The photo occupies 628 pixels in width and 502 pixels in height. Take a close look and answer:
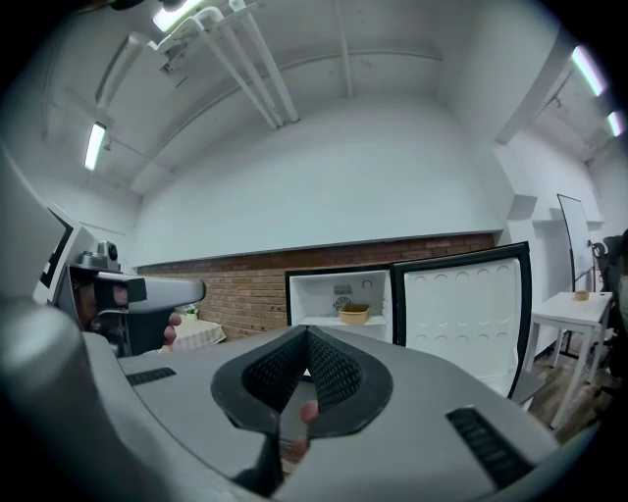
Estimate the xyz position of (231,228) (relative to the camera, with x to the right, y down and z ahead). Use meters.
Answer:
(-0.727, -0.198, 1.211)

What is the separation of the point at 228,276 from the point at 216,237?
388mm

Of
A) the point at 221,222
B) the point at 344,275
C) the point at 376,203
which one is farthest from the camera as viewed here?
the point at 221,222

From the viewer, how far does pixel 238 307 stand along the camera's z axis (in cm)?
122.3

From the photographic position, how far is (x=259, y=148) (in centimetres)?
130.7

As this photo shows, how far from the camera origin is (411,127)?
38.66 inches

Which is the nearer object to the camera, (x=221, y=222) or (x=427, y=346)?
(x=427, y=346)

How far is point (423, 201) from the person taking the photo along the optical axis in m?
0.889

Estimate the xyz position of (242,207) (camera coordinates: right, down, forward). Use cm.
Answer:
(-62.4, -39.1, 121.9)

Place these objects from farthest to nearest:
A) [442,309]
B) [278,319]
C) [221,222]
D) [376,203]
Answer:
[221,222] > [278,319] > [376,203] > [442,309]

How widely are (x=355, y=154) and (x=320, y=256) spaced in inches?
34.85

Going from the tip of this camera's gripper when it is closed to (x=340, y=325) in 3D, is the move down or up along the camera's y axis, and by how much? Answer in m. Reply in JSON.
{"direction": "down", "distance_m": 0.240}

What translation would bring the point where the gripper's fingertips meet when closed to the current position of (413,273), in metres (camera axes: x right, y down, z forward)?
(0.310, 0.013, 0.286)

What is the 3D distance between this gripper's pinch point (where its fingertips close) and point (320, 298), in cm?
66.8

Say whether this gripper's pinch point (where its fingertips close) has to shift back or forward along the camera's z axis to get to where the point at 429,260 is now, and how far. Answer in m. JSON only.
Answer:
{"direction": "forward", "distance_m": 0.258}

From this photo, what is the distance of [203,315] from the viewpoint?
1319 mm

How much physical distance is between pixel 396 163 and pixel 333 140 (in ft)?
1.912

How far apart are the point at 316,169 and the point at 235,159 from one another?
969mm

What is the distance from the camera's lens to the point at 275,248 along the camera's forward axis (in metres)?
1.087

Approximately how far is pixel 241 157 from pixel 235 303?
150.1 centimetres

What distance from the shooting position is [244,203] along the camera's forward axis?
1222 millimetres

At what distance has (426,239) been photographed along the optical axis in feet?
3.110

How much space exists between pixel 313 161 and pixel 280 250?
796 mm

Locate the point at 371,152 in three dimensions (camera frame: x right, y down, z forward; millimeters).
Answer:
(478, -808, 1033)

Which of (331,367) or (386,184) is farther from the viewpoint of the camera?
(386,184)

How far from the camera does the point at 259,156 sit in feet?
4.216
